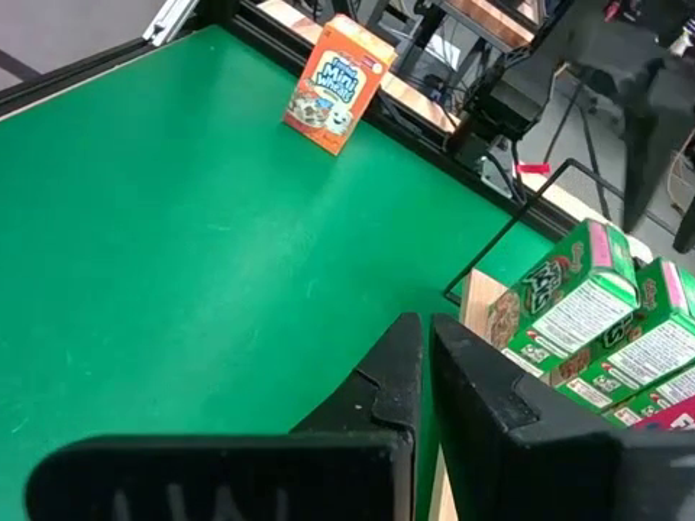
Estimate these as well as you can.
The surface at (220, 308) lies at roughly 35 centimeters from the camera.
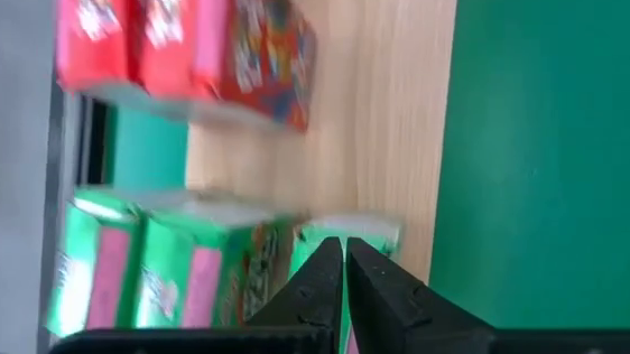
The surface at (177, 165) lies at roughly 35 centimeters from the camera.
